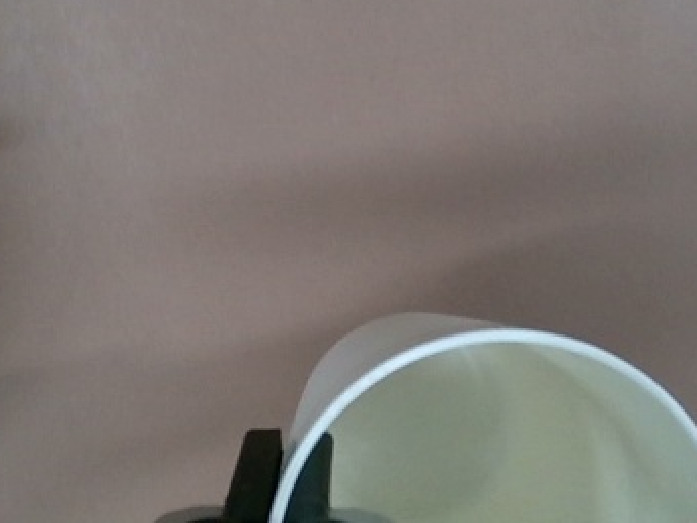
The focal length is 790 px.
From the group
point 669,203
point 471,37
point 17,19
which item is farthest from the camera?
point 669,203

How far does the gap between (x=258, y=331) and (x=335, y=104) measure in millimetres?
97

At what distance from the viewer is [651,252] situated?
1.125 feet

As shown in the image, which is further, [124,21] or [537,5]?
[537,5]

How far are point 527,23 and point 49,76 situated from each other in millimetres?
192

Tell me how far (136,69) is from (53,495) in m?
0.175

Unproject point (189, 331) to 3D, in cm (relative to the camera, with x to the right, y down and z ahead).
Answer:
(-6.5, 2.8, 32.0)

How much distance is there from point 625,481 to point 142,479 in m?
0.222

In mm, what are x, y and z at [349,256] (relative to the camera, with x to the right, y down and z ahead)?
(0, -2, 324)

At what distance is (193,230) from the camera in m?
0.313

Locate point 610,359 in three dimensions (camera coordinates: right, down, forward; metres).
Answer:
(0.045, 0.017, 0.138)

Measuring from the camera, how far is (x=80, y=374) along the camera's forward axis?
31.6 cm

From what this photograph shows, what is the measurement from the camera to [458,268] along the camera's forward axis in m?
0.332

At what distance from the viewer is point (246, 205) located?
315 millimetres

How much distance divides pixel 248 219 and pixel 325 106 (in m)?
0.055

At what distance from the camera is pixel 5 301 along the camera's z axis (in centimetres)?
30.7

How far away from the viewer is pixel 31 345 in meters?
0.311

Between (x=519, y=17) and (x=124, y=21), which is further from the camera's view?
(x=519, y=17)

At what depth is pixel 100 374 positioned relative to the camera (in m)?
0.317

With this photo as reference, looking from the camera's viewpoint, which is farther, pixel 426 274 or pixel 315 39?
pixel 426 274

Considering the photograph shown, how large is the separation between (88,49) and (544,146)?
0.618 feet

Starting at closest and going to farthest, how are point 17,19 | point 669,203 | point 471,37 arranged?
point 17,19 → point 471,37 → point 669,203

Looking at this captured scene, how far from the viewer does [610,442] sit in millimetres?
165
